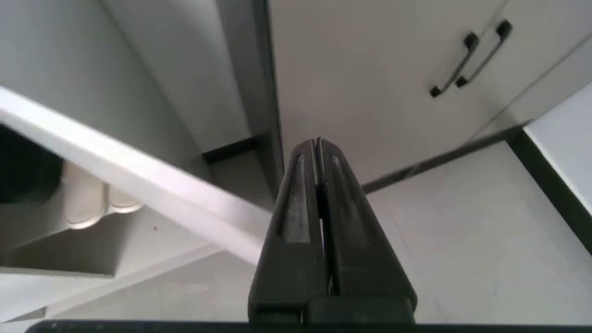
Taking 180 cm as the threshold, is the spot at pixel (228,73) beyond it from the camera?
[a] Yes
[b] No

b

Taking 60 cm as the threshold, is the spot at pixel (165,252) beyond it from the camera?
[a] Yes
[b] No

a

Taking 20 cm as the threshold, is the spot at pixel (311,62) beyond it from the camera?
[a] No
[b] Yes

b

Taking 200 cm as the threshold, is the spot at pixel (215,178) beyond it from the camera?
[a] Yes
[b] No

b

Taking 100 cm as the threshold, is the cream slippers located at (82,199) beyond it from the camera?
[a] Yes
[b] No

b

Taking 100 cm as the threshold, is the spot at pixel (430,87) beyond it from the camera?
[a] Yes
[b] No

b

